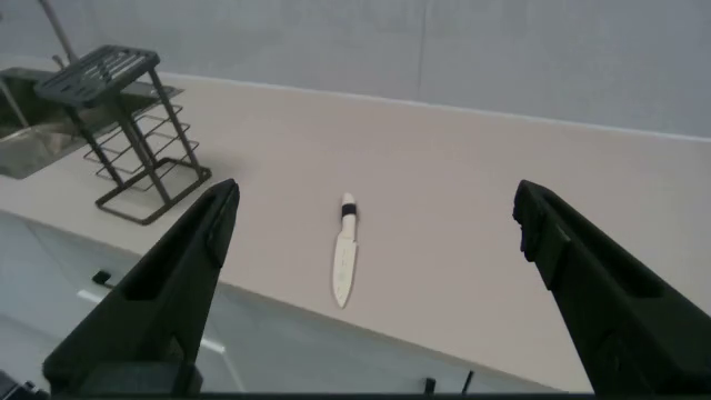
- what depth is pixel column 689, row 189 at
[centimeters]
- Approximately 52.4 cm.
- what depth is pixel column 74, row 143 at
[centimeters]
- Approximately 69.6 cm.
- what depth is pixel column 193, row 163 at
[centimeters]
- Approximately 59.0 cm.
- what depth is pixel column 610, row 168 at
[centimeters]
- Approximately 56.6 cm.
